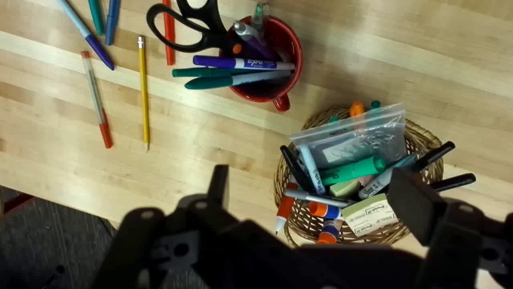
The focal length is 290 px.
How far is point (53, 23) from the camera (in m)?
0.413
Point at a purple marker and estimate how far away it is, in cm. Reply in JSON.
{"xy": [223, 62], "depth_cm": 30.5}
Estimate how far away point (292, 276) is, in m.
0.072
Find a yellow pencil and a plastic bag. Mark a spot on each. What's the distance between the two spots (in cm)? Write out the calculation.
Yellow pencil: at (141, 38), depth ≈ 39.8 cm
Plastic bag: at (364, 135), depth ≈ 28.3 cm
Difference across the image ≈ 29.2 cm
Depth difference = 39.8 − 28.3 = 11.5 cm
Total distance = √(difference across the image² + depth difference²) = √(29.2² + 11.5²) = 31.4 cm
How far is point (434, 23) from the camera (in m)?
0.349
